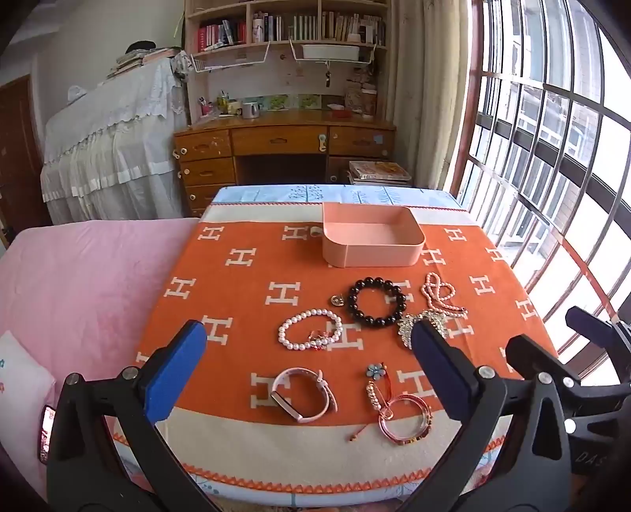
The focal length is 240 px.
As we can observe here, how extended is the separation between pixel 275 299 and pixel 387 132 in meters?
1.346

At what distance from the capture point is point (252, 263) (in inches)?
17.98

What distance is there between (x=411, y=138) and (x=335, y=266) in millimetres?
1113

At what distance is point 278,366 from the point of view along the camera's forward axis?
0.300 meters

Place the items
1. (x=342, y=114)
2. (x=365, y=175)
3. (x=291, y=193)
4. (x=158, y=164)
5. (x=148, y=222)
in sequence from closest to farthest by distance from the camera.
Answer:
(x=291, y=193), (x=148, y=222), (x=365, y=175), (x=158, y=164), (x=342, y=114)

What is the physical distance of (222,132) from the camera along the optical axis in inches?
51.06

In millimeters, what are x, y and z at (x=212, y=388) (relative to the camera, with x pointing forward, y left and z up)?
(266, 128, -186)

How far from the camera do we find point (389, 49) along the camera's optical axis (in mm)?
1283

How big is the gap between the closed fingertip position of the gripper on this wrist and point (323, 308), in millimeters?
249

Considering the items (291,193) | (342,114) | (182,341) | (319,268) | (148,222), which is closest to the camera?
(182,341)

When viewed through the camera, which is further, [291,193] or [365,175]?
[365,175]

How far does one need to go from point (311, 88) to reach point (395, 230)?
1.804 meters

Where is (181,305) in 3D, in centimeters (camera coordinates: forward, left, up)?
(37.3, 22.1, -9.8)

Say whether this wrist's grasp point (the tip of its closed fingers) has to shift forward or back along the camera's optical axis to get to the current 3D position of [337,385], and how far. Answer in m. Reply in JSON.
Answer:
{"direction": "forward", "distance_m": 0.147}

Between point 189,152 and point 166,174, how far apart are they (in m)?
0.257

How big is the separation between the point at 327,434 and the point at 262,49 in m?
2.169

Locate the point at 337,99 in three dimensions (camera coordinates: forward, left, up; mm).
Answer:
(1809, -253, 1301)

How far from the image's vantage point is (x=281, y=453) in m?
0.205

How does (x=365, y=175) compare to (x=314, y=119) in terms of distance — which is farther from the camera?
(x=314, y=119)

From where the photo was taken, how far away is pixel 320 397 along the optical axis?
0.873 ft

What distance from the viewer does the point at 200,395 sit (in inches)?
10.09

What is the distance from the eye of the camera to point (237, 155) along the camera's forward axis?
55.52 inches

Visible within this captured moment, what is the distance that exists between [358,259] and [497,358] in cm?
31.4

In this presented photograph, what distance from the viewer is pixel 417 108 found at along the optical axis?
1.111 metres

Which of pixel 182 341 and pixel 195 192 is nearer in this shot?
pixel 182 341

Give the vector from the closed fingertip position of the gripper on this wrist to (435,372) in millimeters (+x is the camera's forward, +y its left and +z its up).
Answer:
(-51, -52, -15)

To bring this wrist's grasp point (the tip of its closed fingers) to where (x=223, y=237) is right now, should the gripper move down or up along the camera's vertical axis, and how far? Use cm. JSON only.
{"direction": "up", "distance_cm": 6.2}
